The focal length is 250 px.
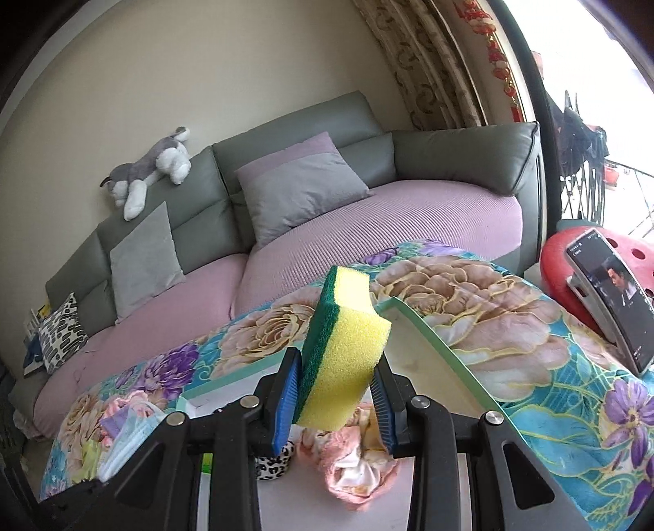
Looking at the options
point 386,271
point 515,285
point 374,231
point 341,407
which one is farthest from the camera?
point 374,231

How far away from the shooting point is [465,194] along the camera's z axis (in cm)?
56.1

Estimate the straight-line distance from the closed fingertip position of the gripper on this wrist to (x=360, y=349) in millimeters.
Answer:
33

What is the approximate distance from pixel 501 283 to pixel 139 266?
1.11 meters

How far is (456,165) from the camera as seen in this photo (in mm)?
674

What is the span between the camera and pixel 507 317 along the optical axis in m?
0.20

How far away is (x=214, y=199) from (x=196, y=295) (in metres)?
0.54

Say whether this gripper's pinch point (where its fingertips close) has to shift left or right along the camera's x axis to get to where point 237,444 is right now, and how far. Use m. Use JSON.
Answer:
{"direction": "left", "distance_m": 0.026}

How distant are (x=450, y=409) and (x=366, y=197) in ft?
2.38

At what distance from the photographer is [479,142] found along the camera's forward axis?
0.59m

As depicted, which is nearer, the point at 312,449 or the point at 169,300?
the point at 312,449

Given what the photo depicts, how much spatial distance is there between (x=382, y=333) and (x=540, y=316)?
20.0 cm

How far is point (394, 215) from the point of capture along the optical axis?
57.0 cm

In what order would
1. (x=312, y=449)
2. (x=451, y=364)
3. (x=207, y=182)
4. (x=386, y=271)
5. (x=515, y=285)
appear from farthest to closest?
(x=207, y=182)
(x=386, y=271)
(x=515, y=285)
(x=451, y=364)
(x=312, y=449)

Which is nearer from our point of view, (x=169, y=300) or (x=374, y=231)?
(x=374, y=231)

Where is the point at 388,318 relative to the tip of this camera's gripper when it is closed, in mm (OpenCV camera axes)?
(61, -4, 138)

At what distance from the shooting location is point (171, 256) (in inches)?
32.51

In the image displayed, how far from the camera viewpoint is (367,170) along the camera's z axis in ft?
3.13

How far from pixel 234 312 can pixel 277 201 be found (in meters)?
0.41

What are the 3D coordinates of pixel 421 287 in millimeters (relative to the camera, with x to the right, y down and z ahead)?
(115, -1, 306)

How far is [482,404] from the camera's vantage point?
0.15m

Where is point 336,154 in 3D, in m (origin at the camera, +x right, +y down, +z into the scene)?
(0.020, -0.502, 0.844)

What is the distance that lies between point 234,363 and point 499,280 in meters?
0.37

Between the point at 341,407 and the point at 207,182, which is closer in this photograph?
the point at 341,407

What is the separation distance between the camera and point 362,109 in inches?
38.97

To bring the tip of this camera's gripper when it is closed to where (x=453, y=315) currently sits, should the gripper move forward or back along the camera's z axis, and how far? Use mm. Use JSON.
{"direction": "forward", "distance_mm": 111}

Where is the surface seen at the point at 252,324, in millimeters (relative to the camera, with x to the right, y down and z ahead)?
(-129, 58, 398)
